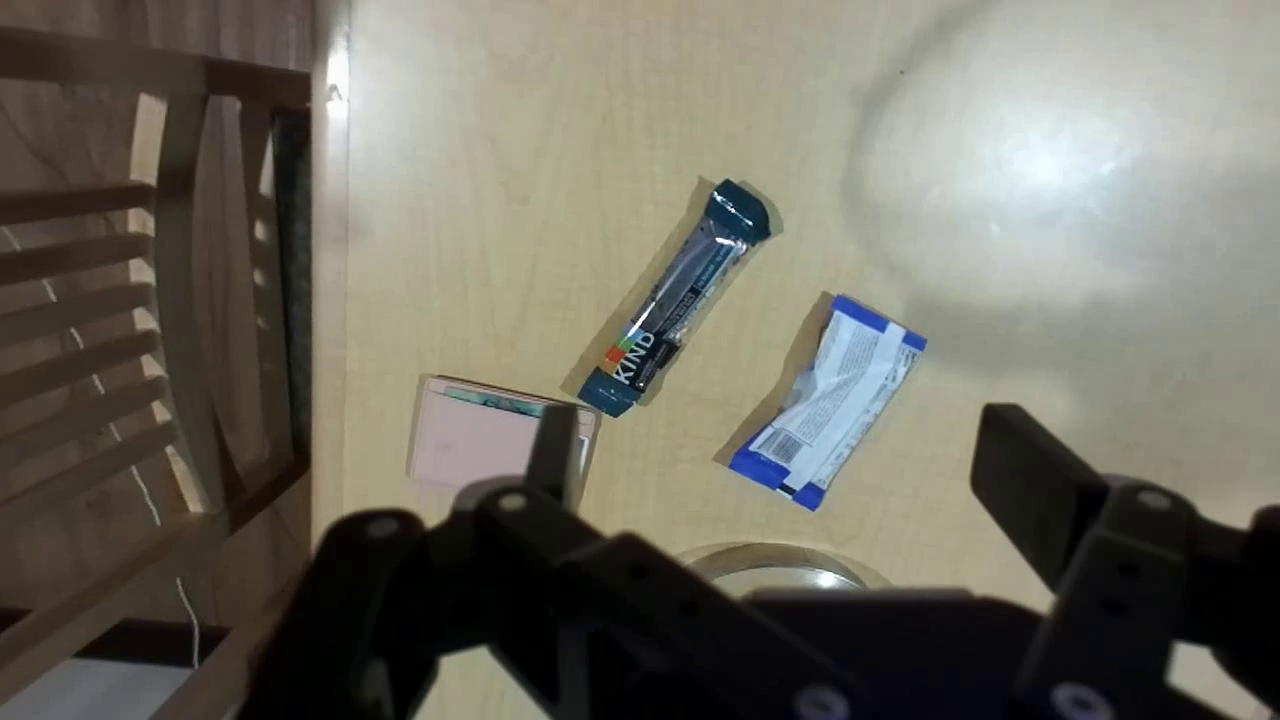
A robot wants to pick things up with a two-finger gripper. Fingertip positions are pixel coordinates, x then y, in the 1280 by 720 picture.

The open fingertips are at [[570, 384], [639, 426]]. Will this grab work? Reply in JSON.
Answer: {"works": false, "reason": "slips"}

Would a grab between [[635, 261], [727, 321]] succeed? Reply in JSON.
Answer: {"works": true}

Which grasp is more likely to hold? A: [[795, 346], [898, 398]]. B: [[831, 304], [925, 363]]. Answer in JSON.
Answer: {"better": "A", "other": "slips"}

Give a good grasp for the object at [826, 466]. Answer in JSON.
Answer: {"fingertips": [[777, 381], [876, 432]]}

